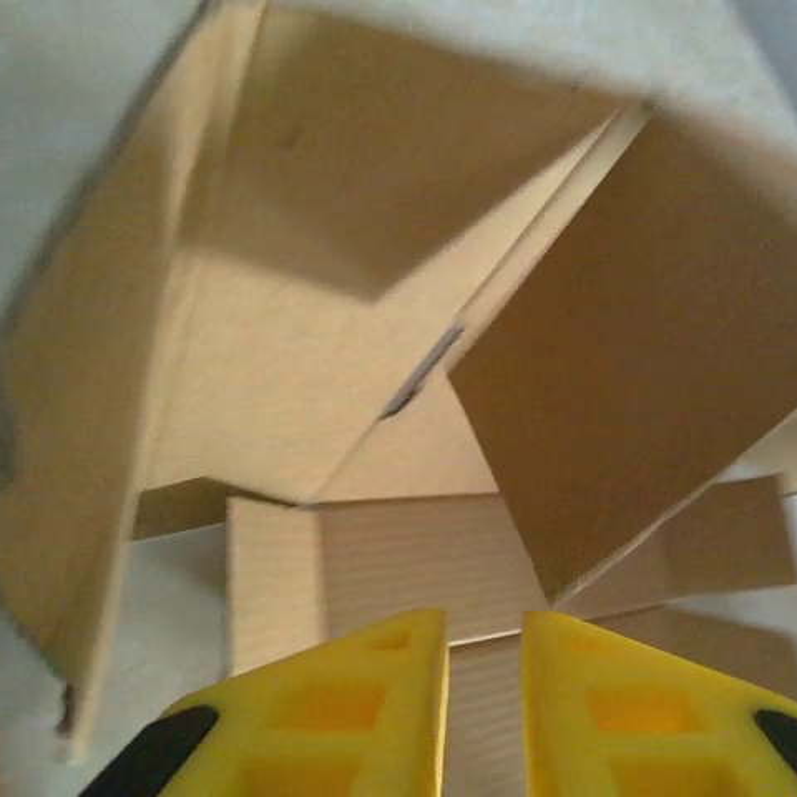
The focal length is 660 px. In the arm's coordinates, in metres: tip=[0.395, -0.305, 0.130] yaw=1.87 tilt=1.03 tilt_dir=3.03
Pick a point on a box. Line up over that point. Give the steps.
Box: at (331, 198)
Spot straight below the gripper: (261, 677)
Gap right in the picture: about -0.035 m (measured parallel to the ground, though from here the point appears right of the landing spot)
Gap up in the picture: about 0.055 m
Picture right, in the arm's axes = (cos(yaw), sin(yaw)) = (cos(1.87), sin(1.87)) = (-0.295, 0.956)
Picture up, in the arm's axes = (-sin(yaw), cos(yaw)) = (-0.956, -0.295)
Move = gap right * picture right + gap up * picture up = -0.035 * (-0.295, 0.956) + 0.055 * (-0.956, -0.295) = (-0.042, -0.050) m
Goal = tip + move = (0.395, -0.305) + (-0.042, -0.050) = (0.353, -0.355) m
Length of the move = sqrt((-0.042)^2 + (-0.050)^2) = 0.065 m
Already lined up (within 0.02 m)? 0.065 >= 0.02, so no
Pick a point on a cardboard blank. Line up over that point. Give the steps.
Cardboard blank: at (684, 316)
Spot straight below the gripper: (261, 677)
Gap right in the picture: about 0.009 m
Gap up in the picture: about 0.039 m
Picture right, in the arm's axes = (cos(yaw), sin(yaw)) = (cos(1.87), sin(1.87)) = (-0.295, 0.956)
Picture up, in the arm's axes = (-sin(yaw), cos(yaw)) = (-0.956, -0.295)
Move = gap right * picture right + gap up * picture up = 0.009 * (-0.295, 0.956) + 0.039 * (-0.956, -0.295) = (-0.040, -0.003) m
Goal = tip + move = (0.395, -0.305) + (-0.040, -0.003) = (0.355, -0.308) m
Length of the move = sqrt((-0.040)^2 + (-0.003)^2) = 0.040 m
Already lined up (within 0.02 m)? 0.040 >= 0.02, so no
